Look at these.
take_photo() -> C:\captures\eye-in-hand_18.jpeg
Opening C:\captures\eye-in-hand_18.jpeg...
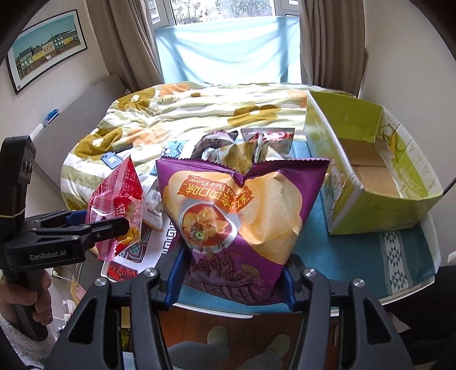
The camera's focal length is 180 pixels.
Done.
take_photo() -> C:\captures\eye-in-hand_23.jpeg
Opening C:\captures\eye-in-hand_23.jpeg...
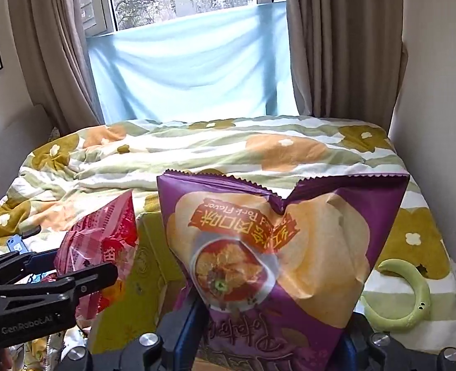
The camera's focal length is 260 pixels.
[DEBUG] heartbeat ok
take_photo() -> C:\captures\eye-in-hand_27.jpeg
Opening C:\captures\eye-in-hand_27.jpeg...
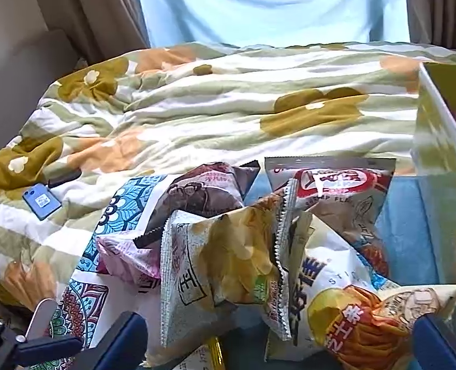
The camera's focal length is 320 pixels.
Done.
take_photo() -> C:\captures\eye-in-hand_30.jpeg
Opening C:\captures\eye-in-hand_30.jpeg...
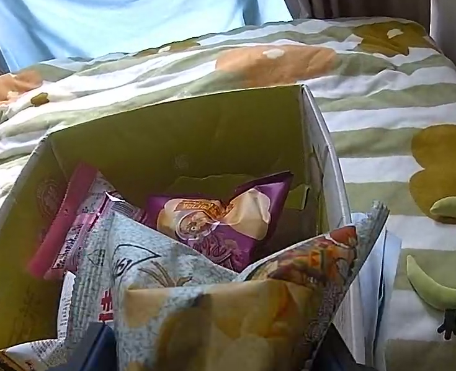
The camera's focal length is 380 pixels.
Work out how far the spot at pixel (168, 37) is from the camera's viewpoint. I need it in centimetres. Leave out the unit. 143.1
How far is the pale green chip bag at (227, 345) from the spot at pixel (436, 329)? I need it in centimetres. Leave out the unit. 44.6
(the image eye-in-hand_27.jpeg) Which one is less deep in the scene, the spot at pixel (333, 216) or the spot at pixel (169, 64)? spot at pixel (333, 216)
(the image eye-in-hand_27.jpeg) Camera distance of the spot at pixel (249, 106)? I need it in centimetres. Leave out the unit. 84.0
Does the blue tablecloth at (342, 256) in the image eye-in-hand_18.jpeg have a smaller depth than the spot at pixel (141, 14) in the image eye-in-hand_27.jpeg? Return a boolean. True
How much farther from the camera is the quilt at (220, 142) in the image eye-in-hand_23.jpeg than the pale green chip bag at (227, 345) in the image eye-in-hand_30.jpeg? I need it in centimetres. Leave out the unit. 91.8
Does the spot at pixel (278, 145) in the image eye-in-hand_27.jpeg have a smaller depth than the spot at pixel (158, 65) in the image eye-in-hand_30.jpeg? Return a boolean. True
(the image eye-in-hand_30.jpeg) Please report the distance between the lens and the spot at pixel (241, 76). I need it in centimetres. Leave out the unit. 88.5
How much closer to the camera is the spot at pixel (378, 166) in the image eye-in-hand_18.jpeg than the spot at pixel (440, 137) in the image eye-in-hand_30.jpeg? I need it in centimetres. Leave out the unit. 31.5
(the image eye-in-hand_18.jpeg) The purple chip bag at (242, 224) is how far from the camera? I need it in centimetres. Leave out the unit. 8.6
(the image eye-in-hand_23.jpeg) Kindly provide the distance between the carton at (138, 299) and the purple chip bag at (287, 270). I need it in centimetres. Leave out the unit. 26.4
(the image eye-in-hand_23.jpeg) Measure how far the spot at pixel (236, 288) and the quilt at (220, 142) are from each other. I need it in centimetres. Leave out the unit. 95.0
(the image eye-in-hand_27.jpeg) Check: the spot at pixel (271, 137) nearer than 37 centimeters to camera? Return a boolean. False
